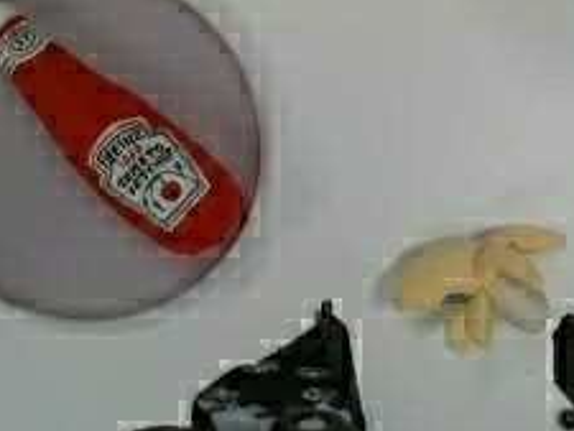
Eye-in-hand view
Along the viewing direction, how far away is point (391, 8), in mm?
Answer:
547
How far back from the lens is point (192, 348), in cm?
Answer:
55.5
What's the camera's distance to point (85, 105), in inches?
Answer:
19.4
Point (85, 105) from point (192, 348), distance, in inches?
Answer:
7.2
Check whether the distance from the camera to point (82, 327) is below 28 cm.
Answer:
no
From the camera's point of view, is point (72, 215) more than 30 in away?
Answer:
no
